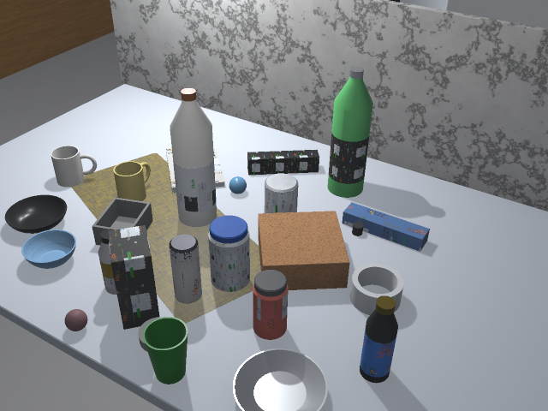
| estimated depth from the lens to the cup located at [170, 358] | 0.9 m |
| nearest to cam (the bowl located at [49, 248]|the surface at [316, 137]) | the bowl located at [49, 248] |
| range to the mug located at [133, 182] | 1.4 m |
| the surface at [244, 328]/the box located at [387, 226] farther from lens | the box located at [387, 226] |
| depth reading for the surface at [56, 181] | 1.5 m |
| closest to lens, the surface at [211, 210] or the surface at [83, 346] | the surface at [83, 346] |
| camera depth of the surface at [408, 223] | 1.3 m |
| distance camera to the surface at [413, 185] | 1.5 m |
